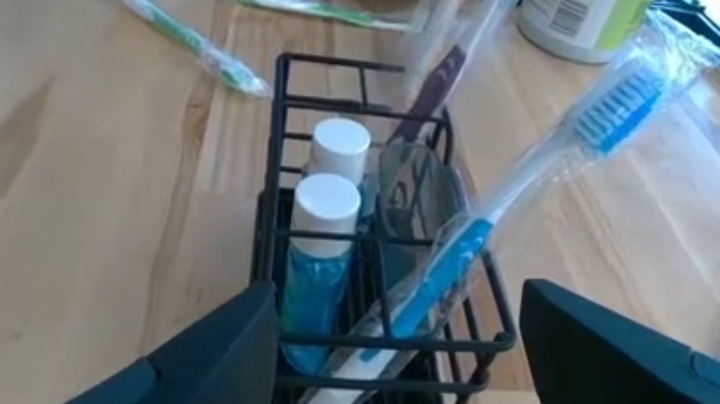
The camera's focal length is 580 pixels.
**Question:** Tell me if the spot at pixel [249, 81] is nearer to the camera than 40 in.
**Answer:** yes

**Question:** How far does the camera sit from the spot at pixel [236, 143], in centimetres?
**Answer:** Roughly 37.3 cm from the viewpoint.

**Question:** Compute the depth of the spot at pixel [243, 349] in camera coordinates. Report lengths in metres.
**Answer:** Roughly 0.081 m.

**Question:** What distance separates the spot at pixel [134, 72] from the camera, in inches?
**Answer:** Around 16.0 in.

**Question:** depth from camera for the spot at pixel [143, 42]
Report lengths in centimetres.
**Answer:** The depth is 43.8 cm.

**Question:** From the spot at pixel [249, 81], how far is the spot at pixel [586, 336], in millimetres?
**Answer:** Looks like 367 mm.

